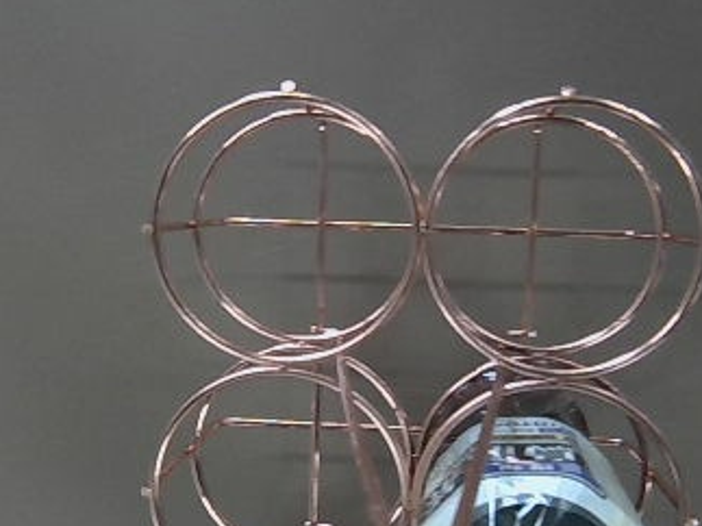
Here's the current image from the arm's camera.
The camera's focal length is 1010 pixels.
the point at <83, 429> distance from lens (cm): 48.1
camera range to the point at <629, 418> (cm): 45.2
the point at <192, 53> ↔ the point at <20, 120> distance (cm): 8.9
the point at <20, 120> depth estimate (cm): 48.5
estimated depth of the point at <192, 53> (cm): 47.8
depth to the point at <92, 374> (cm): 48.1
